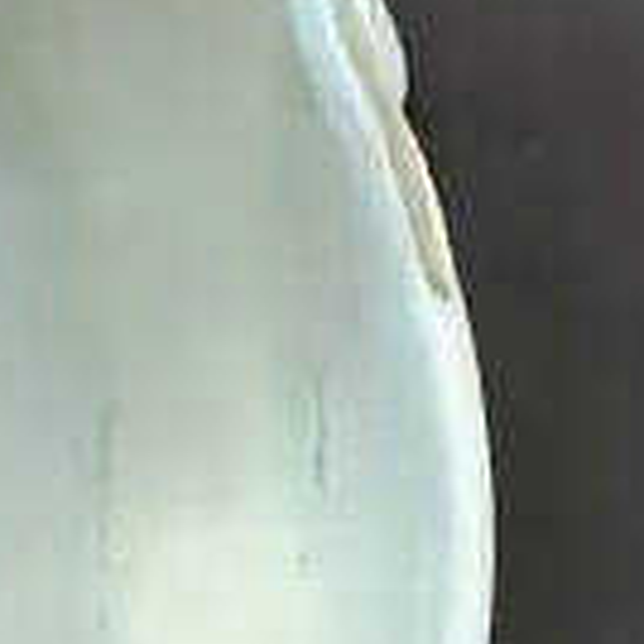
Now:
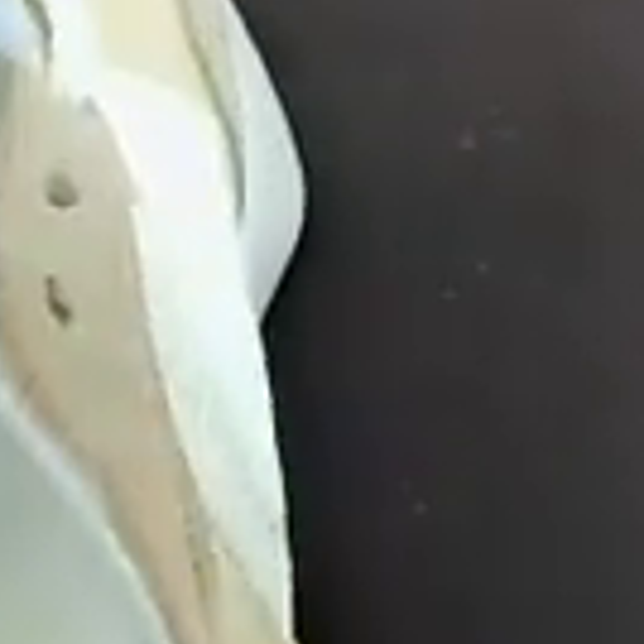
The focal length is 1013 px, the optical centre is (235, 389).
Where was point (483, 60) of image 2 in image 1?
out of view
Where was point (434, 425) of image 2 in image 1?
[507, 274]
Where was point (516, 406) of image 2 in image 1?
[573, 262]
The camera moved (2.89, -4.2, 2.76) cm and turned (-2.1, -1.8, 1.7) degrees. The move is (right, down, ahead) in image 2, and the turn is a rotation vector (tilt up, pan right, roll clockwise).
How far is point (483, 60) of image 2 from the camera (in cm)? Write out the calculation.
In image 1: out of view, so can't triangulate
Depth ≈ 19.8 cm
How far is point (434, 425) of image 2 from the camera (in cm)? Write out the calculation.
In image 1: (507, 274)
Lens distortion: too large to triangulate
Depth ≈ 18.6 cm
